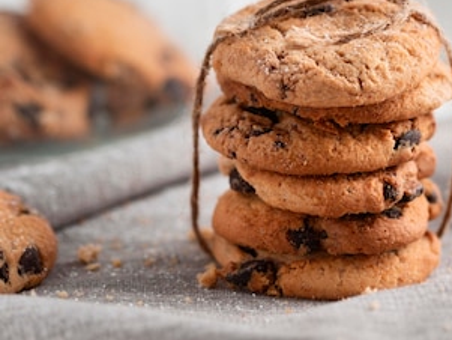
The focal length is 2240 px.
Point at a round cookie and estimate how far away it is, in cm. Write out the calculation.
Location: (323, 271)
Opposite edges: (200, 277), (434, 268)
Size in pixels = √((434 − 200)² + (277 − 268)²) = 234 px
Real size ≈ 6.3 cm
Depth = focal length × real size ÷ size in pixels = 2240 × 6.3 ÷ 234 = 60.3 cm
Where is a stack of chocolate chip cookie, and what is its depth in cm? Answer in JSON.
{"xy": [325, 149], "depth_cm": 58.6}
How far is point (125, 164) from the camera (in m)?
0.692
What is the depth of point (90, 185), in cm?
67.7
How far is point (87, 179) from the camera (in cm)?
67.8
